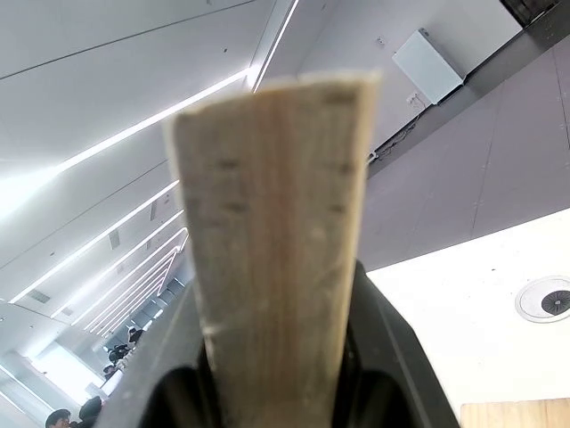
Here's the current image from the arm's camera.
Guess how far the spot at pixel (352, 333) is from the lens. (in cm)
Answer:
6.0 centimetres
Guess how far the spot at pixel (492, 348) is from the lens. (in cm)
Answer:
31.8 centimetres
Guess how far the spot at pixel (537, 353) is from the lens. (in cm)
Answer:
28.0 centimetres
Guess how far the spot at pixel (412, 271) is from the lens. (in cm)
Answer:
51.1 centimetres
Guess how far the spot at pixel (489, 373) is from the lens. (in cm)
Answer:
30.8 centimetres
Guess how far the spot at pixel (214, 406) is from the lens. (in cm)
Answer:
6.0 centimetres
